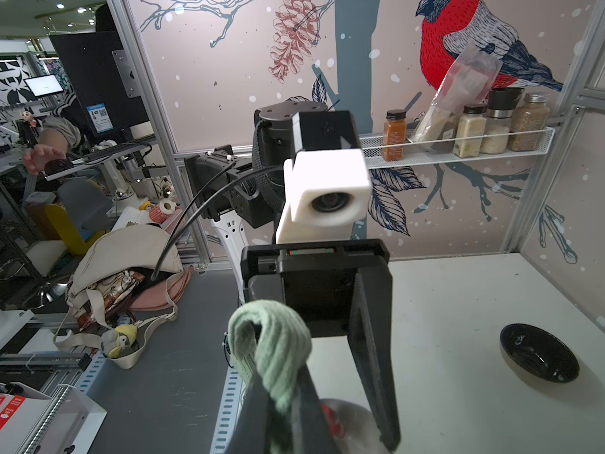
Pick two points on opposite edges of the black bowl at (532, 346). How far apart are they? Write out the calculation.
Actual size ≈ 8.6 cm
Edges: (529, 372), (550, 334)
Apparent size = √((550 - 529)² + (372 - 334)²) = 43 px
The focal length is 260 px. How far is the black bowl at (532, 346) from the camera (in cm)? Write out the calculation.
Distance = focal length · actual size / apparent size = 260 · 8.6 / 43 = 52.0 cm
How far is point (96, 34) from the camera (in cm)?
66.6
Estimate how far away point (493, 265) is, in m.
0.762
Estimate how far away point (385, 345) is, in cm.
13.7
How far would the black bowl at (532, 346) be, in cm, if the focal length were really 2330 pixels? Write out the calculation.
Distance = focal length · actual size / apparent size = 2330 · 8.6 / 43 = 466.0 cm
